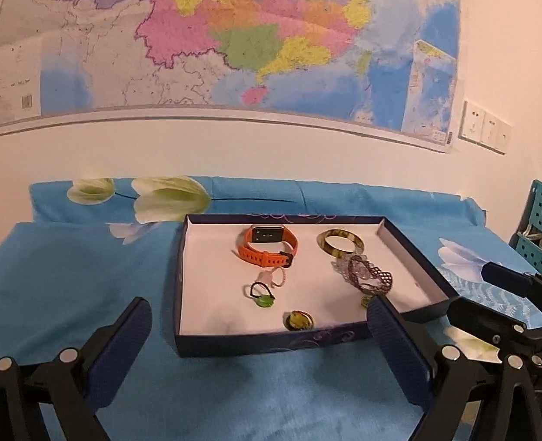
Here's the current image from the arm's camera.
Input: Please identify which of the spot at column 387, row 239 and the spot at column 350, row 380 is nearest the camera.
Output: the spot at column 350, row 380
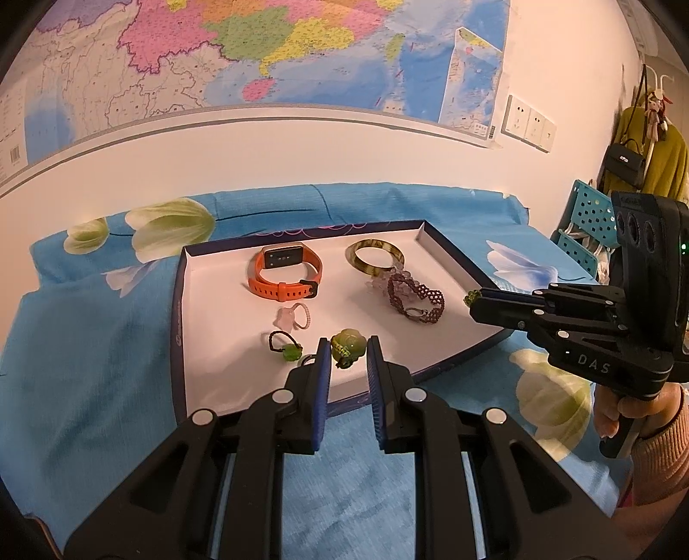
Input: Please identify which of the spot at column 265, row 107 and the spot at column 242, row 316 is nearest the camera.
Output: the spot at column 242, row 316
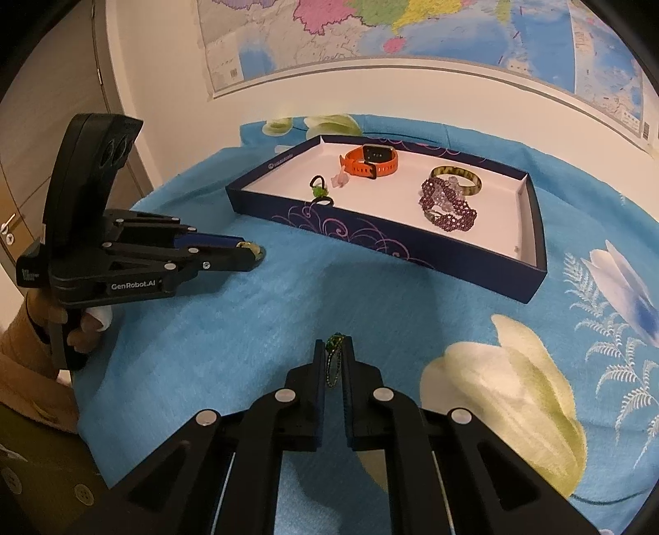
Input: Please identify which of the spot at column 131, row 309 and the spot at column 142, row 229 is nearest the camera.
Output: the spot at column 142, row 229
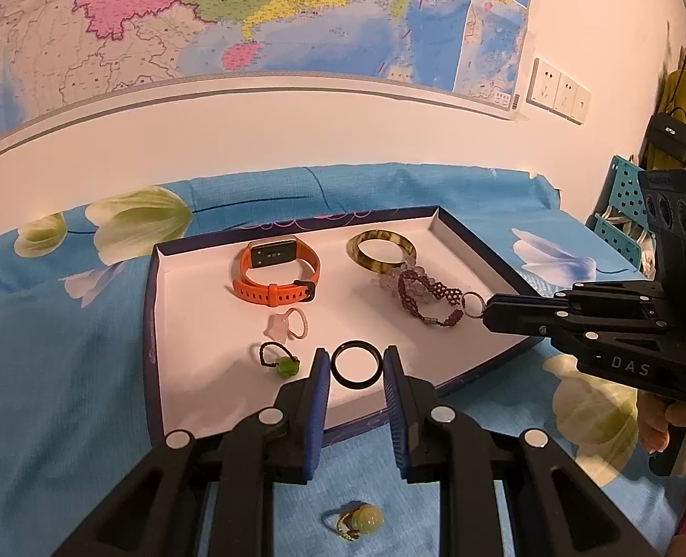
Input: Please identify which of the spot at column 133, row 451 and the spot at column 171, row 254 is nearest the camera.
Output: the spot at column 133, row 451
